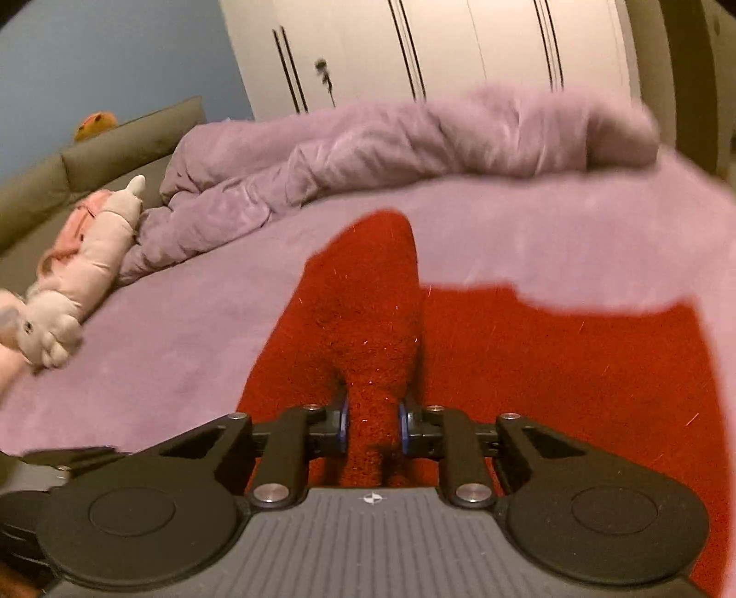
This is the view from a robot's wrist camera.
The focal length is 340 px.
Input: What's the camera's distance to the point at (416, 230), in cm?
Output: 52.8 centimetres
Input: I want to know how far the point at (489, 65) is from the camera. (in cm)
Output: 143.7 centimetres
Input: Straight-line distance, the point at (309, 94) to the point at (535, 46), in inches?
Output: 55.8 inches
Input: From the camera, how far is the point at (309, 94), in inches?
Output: 74.6 inches
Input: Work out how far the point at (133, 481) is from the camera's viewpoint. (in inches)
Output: 2.0 inches
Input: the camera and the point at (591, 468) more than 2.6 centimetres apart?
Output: yes
